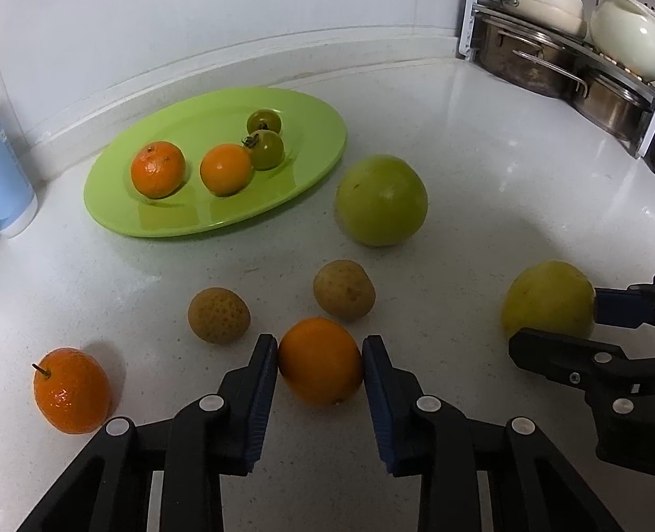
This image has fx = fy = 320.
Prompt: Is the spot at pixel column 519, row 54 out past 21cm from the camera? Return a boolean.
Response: True

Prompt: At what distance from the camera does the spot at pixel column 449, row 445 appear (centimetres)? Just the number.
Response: 6.0

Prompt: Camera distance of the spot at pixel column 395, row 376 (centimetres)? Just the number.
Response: 9.0

